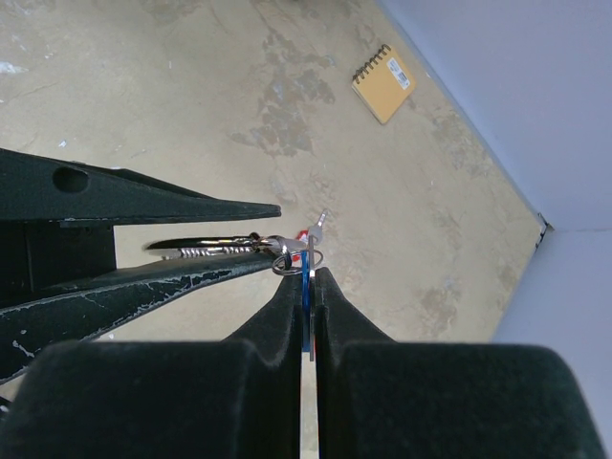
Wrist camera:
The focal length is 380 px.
Find the true width of the tan notebook at (383, 83). (Unit: centimeters)
=> 8.5
